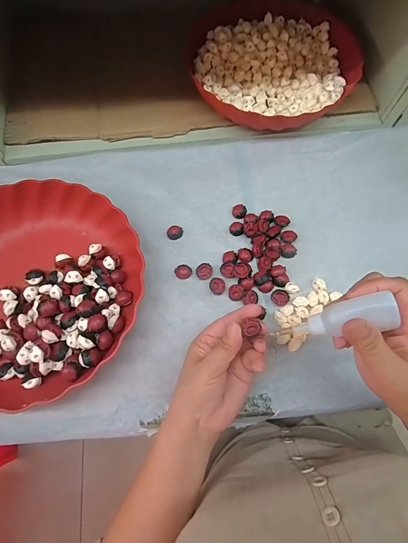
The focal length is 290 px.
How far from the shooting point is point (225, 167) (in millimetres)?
417

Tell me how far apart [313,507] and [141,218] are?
339 mm

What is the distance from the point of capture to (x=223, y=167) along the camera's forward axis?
416 mm

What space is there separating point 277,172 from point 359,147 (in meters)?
0.132

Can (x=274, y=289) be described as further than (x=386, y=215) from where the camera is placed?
No

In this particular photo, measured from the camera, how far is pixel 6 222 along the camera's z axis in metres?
0.366

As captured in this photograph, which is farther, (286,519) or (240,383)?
(240,383)

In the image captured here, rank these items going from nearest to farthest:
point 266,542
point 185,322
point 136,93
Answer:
point 266,542 < point 185,322 < point 136,93

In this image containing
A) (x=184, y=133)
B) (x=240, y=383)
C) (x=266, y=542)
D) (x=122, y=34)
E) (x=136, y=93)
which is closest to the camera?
(x=266, y=542)

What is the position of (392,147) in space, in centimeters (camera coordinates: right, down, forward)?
(27.6, -18.1, 42.8)

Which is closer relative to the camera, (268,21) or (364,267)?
(364,267)

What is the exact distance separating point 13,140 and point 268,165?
0.366 m

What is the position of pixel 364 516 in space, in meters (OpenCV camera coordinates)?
(0.108, 0.165, 0.198)

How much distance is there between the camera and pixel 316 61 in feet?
1.486

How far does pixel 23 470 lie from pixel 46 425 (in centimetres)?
94.1

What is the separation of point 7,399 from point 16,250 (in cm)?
17.8

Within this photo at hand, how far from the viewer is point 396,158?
0.420 meters

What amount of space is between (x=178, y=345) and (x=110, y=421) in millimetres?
102

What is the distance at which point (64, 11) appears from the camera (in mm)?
511

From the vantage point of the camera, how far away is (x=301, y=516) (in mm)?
209

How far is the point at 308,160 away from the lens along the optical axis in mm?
422

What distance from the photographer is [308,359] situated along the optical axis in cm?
32.4

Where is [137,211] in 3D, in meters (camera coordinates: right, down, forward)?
(-0.088, -0.080, 0.391)
